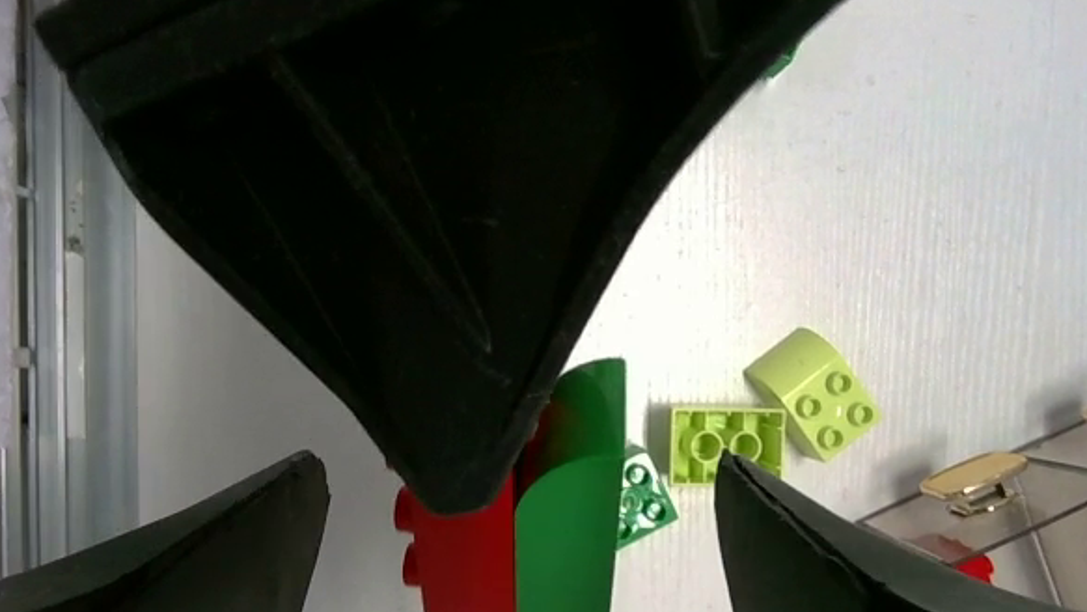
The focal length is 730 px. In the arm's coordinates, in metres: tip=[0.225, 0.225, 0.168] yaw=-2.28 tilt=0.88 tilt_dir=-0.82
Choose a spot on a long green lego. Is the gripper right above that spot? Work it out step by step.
Long green lego: at (569, 508)
Where the gripper would land: (519, 470)
Error right in the picture ≈ 0.007 m
Error up in the picture ≈ -0.004 m
Picture right, in the arm's axes = (cos(yaw), sin(yaw)) = (cos(-2.28), sin(-2.28)) = (-0.651, -0.759)
Picture up, in the arm's axes = (-sin(yaw), cos(yaw)) = (0.759, -0.651)
Move = error right * picture right + error up * picture up = 0.007 * (-0.651, -0.759) + (-0.004) * (0.759, -0.651) = (-0.008, -0.003) m
New position = tip + move = (0.225, 0.225) + (-0.008, -0.003) = (0.217, 0.222) m
Length of the move = sqrt((-0.008)^2 + (-0.003)^2) = 0.009 m
Lined up (within 0.02 m)? 0.009 < 0.02, so yes
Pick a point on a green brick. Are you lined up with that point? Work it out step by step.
Green brick: at (647, 508)
Where the gripper would land: (519, 470)
Error right in the picture ≈ 0.063 m
Error up in the picture ≈ -0.033 m
Picture right, in the arm's axes = (cos(yaw), sin(yaw)) = (cos(-2.28), sin(-2.28)) = (-0.651, -0.759)
Picture up, in the arm's axes = (-sin(yaw), cos(yaw)) = (0.759, -0.651)
Move = error right * picture right + error up * picture up = 0.063 * (-0.651, -0.759) + (-0.033) * (0.759, -0.651) = (-0.066, -0.026) m
New position = tip + move = (0.225, 0.225) + (-0.066, -0.026) = (0.159, 0.199) m
Length of the move = sqrt((-0.066)^2 + (-0.026)^2) = 0.071 m
Lined up (within 0.02 m)? 0.071 >= 0.02, so no
